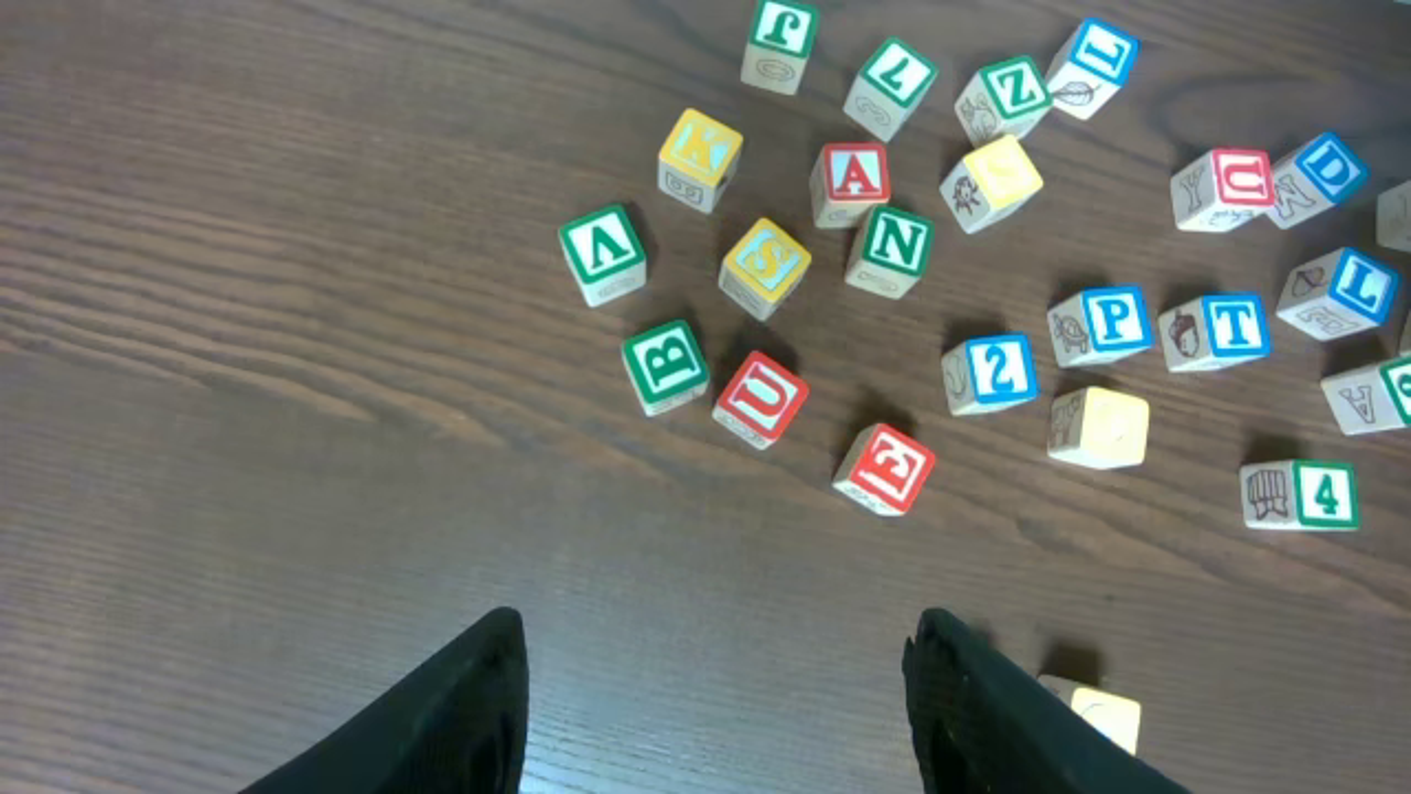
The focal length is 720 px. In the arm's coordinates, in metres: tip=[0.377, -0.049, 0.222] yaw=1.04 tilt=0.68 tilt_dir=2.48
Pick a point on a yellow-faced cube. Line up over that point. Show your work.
Yellow-faced cube: at (1099, 417)
Spot straight below the gripper: (653, 585)
Offset right in the image ≈ 0.195 m
Offset up in the image ≈ 0.073 m
Image right, in the arm's axes = (cos(yaw), sin(yaw)) = (cos(1.04), sin(1.04)) = (0.506, 0.862)
Image up, in the arm's axes = (-sin(yaw), cos(yaw)) = (-0.862, 0.506)
Move = offset right × image right + offset up × image up = 0.195 × (0.506, 0.862) + 0.073 × (-0.862, 0.506) = (0.036, 0.205) m
Goal = tip + move = (0.377, -0.049) + (0.036, 0.205) = (0.413, 0.156) m
Distance to move = √(0.036² + 0.205²) = 0.208 m
Lined up before the move (within 0.02 m)? 0.208 ≥ 0.02, so no
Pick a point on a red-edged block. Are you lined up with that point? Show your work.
Red-edged block: at (766, 393)
Spot straight below the gripper: (653, 585)
Offset right in the image ≈ 0.045 m
Offset up in the image ≈ 0.081 m
Image right, in the arm's axes = (cos(yaw), sin(yaw)) = (cos(1.04), sin(1.04)) = (0.506, 0.862)
Image up, in the arm's axes = (-sin(yaw), cos(yaw)) = (-0.862, 0.506)
Move = offset right × image right + offset up × image up = 0.045 × (0.506, 0.862) + 0.081 × (-0.862, 0.506) = (-0.047, 0.080) m
Goal = tip + move = (0.377, -0.049) + (-0.047, 0.080) = (0.330, 0.031) m
Distance to move = √((-0.047)² + 0.080²) = 0.093 m
Lined up (within 0.02 m)? 0.093 ≥ 0.02, so no
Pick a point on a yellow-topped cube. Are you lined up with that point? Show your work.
Yellow-topped cube: at (697, 157)
Spot straight below the gripper: (653, 585)
Offset right in the image ≈ 0.015 m
Offset up in the image ≈ 0.188 m
Image right, in the arm's axes = (cos(yaw), sin(yaw)) = (cos(1.04), sin(1.04)) = (0.506, 0.862)
Image up, in the arm's axes = (-sin(yaw), cos(yaw)) = (-0.862, 0.506)
Move = offset right × image right + offset up × image up = 0.015 × (0.506, 0.862) + 0.188 × (-0.862, 0.506) = (-0.154, 0.108) m
Goal = tip + move = (0.377, -0.049) + (-0.154, 0.108) = (0.223, 0.059) m
Distance to move = √((-0.154)² + 0.108²) = 0.188 m
Lined up (within 0.02 m)? 0.188 ≥ 0.02, so no
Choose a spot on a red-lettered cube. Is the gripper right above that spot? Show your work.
Red-lettered cube: at (849, 184)
Spot straight below the gripper: (653, 585)
Offset right in the image ≈ 0.085 m
Offset up in the image ≈ 0.180 m
Image right, in the arm's axes = (cos(yaw), sin(yaw)) = (cos(1.04), sin(1.04)) = (0.506, 0.862)
Image up, in the arm's axes = (-sin(yaw), cos(yaw)) = (-0.862, 0.506)
Move = offset right × image right + offset up × image up = 0.085 × (0.506, 0.862) + 0.180 × (-0.862, 0.506) = (-0.112, 0.164) m
Goal = tip + move = (0.377, -0.049) + (-0.112, 0.164) = (0.265, 0.115) m
Distance to move = √((-0.112)² + 0.164²) = 0.199 m
Lined up (within 0.02 m)? 0.199 ≥ 0.02, so no
